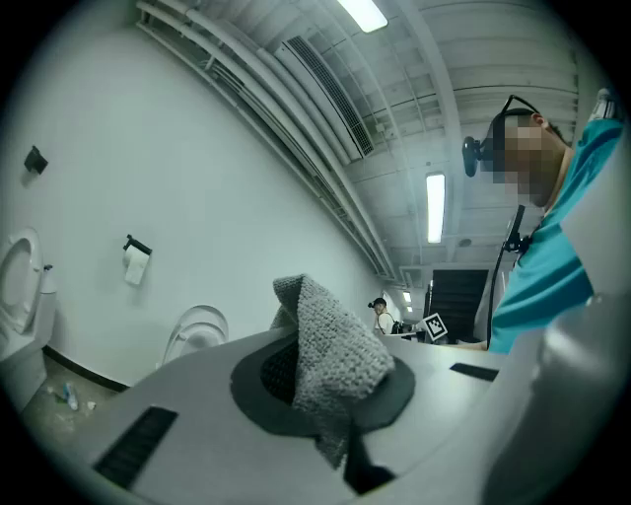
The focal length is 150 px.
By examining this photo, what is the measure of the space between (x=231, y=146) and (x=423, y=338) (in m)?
1.725

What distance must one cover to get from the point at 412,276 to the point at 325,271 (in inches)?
103.57

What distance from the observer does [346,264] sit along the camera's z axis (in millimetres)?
2468

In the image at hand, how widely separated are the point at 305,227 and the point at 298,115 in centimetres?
115.6

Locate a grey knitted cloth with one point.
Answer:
(329, 345)

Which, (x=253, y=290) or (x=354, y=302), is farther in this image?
(x=354, y=302)

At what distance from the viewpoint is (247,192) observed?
47.78 inches

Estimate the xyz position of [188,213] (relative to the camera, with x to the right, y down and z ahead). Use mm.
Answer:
(-898, -266, 857)

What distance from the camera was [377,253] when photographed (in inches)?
107.15

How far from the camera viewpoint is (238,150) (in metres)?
1.111

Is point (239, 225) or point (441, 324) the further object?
point (239, 225)

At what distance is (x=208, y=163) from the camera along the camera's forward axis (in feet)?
3.065

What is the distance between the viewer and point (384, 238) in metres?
2.741

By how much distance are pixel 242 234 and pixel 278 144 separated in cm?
106.0

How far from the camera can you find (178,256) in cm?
80.9

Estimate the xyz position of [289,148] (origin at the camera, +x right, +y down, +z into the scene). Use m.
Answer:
(-0.285, -1.148, 1.461)

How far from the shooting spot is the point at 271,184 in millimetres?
1402

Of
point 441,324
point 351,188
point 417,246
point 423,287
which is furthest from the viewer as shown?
point 423,287
